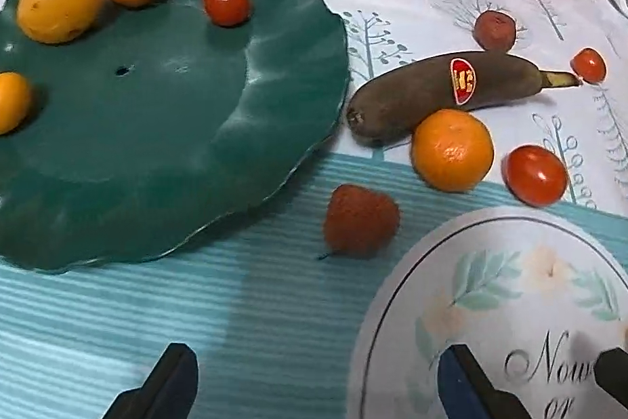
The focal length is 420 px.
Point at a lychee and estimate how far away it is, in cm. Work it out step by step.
Pixel: (361, 221)
Opposite edges: (325, 215), (396, 233)
Size in the image = √((396 - 325)² + (233 - 215)²) = 73 px
Real size ≈ 2.9 cm
Depth = focal length · real size / size in the image = 420 · 2.9 / 73 = 16.7 cm
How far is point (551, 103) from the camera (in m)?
0.250
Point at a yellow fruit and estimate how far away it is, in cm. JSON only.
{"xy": [59, 1], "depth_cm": 17.1}
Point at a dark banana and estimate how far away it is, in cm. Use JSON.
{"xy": [444, 94], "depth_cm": 19.0}
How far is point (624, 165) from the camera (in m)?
0.241
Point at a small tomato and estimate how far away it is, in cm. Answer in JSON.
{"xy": [227, 4], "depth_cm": 20.5}
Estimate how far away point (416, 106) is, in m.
0.180
